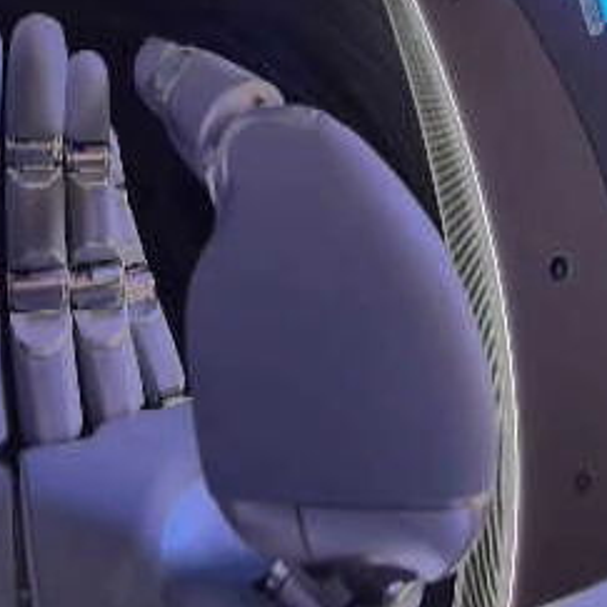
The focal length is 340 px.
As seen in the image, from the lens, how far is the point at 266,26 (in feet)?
3.366

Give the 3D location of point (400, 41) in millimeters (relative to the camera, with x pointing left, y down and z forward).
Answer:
(-712, -1272, 1919)

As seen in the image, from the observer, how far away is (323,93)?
116.7cm

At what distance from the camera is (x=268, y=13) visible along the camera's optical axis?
1050 millimetres

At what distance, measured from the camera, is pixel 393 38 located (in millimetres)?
1906

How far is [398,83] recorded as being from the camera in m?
1.709

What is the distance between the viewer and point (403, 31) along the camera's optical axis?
75.43 inches

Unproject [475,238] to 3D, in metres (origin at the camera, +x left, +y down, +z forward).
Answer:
(-0.785, -0.193, 1.477)

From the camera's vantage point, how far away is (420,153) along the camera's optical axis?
1668 millimetres

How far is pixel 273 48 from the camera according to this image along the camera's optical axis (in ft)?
3.362

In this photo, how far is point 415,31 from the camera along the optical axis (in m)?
1.849

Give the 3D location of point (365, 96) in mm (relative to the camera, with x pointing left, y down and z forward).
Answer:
(-309, -700, 1392)
